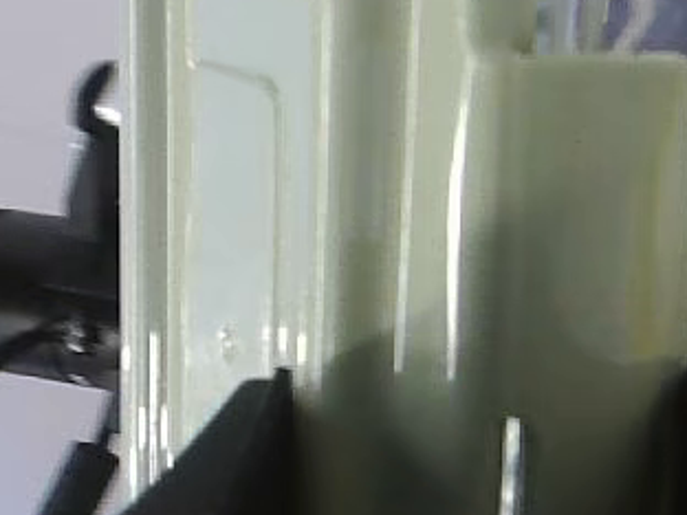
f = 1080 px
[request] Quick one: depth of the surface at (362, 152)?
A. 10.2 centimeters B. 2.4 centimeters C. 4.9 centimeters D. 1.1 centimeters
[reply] A
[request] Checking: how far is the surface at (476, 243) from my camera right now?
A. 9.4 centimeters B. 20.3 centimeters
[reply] A
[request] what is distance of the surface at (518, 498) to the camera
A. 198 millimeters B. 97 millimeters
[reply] B
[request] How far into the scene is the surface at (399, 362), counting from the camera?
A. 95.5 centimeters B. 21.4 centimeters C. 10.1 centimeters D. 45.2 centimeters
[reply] C
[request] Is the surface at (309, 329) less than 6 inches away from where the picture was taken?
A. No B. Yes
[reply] B
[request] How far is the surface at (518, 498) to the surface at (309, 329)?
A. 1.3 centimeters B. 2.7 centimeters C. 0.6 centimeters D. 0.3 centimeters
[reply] B
